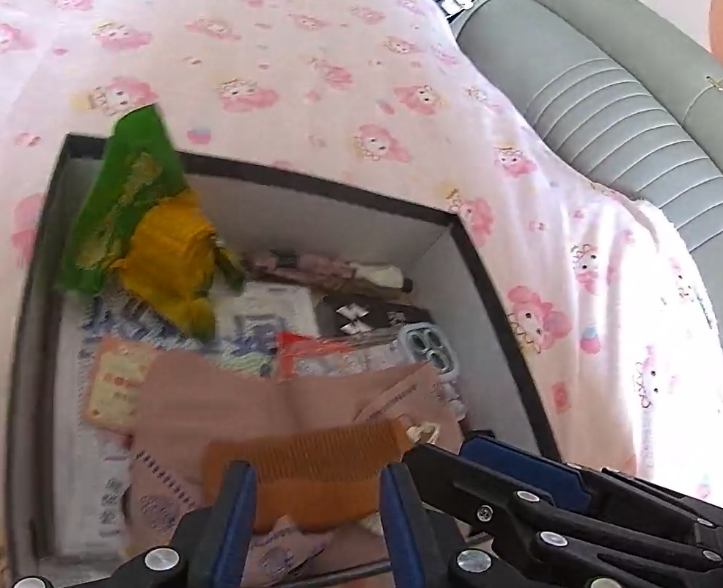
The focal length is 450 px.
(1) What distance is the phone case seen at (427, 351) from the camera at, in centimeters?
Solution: Approx. 36.5 cm.
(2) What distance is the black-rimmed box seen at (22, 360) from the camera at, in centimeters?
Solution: Approx. 17.9 cm.
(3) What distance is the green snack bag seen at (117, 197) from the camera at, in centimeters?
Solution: Approx. 24.2 cm.
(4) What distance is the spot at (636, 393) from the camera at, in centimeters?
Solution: Approx. 48.2 cm.
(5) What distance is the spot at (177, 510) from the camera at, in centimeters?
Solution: Approx. 20.8 cm.
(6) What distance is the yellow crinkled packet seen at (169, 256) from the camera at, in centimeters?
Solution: Approx. 26.2 cm.
